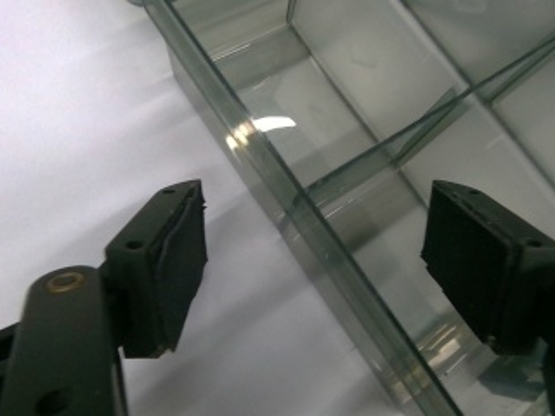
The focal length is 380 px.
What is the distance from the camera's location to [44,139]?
114 mm

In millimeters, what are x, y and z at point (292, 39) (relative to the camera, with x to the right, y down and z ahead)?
(5, -61, 135)

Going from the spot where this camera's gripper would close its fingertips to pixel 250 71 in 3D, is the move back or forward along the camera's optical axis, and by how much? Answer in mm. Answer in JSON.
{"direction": "forward", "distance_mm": 18}

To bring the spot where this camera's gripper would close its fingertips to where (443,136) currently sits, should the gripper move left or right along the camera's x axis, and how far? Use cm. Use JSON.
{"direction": "right", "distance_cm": 3.0}

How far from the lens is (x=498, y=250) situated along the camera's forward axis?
2.74 inches

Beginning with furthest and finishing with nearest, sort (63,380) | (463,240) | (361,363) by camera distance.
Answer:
(361,363) → (463,240) → (63,380)

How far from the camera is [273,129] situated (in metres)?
0.124

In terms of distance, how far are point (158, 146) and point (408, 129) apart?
0.245ft

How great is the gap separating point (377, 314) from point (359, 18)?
8.2 centimetres

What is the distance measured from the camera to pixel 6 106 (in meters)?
0.116

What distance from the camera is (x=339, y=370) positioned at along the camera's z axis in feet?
0.349

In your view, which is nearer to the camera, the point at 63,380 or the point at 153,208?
the point at 63,380

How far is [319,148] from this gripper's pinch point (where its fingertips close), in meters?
0.026

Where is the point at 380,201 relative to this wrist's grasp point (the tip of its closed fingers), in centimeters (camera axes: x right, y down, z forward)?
(1.9, -0.4, 1.0)

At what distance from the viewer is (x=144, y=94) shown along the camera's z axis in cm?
12.3

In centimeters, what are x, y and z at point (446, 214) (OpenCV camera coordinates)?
(3.9, 0.1, 8.6)

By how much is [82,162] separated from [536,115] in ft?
0.485

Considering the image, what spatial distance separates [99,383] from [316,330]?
0.072 metres

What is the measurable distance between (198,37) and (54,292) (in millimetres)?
97

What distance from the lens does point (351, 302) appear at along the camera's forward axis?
0.246ft

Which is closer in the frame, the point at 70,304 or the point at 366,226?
the point at 70,304

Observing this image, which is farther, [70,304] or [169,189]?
[169,189]

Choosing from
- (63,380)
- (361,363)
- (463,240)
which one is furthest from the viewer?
(361,363)

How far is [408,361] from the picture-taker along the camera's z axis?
0.068 metres

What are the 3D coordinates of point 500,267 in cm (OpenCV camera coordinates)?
(4.2, 1.1, 6.9)

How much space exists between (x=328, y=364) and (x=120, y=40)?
4.82 inches

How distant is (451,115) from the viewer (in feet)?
0.305
